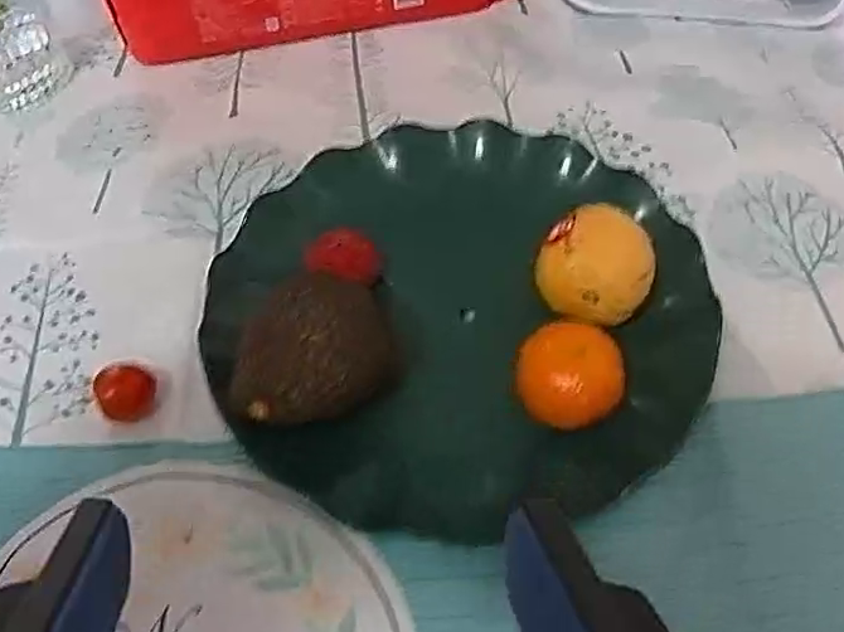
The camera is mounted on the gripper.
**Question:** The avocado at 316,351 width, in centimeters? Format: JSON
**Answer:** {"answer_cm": 6.4}

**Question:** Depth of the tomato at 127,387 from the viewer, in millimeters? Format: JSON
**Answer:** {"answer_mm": 348}

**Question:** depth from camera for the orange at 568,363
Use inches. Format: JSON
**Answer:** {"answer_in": 11.7}

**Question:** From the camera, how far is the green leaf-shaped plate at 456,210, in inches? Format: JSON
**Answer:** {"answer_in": 15.6}

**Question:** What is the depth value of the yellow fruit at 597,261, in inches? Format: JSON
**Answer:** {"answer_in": 12.4}

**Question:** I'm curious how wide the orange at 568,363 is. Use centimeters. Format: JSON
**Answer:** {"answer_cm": 4.5}

